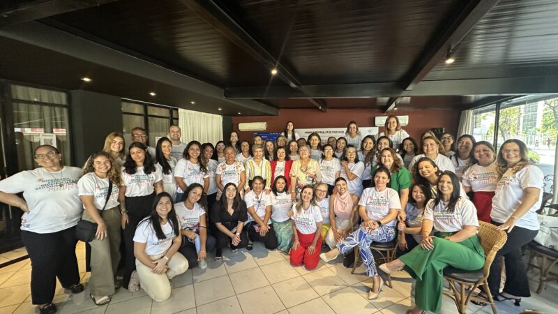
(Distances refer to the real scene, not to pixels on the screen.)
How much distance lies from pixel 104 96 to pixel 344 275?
5.31m

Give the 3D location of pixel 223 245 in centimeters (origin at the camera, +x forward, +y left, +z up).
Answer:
(317, 83, -134)

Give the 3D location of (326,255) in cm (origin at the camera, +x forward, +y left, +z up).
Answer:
(286, -64, -133)

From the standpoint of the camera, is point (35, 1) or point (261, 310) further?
point (261, 310)

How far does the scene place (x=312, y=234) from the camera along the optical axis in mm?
2988

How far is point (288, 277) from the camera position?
105 inches

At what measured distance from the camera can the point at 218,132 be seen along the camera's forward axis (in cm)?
847

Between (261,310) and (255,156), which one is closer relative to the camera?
(261,310)

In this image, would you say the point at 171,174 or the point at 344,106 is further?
the point at 344,106

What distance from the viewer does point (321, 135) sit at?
26.8 feet

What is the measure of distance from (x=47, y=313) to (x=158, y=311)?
3.57ft

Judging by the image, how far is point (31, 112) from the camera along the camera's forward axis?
3.49m

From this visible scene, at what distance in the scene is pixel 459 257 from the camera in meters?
1.96

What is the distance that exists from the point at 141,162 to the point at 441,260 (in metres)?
3.37

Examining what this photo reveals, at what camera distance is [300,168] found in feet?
11.7

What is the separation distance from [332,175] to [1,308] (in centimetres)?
415

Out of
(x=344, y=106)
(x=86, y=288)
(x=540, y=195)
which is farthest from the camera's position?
(x=344, y=106)

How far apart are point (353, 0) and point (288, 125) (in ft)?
10.9

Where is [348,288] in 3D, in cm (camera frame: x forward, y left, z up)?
(248, -81, -154)

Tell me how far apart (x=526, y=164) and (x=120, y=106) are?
640 centimetres

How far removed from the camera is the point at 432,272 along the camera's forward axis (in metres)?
1.97

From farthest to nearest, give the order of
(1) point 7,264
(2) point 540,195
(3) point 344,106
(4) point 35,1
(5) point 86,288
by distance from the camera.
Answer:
1. (3) point 344,106
2. (1) point 7,264
3. (5) point 86,288
4. (2) point 540,195
5. (4) point 35,1

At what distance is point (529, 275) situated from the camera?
276 centimetres
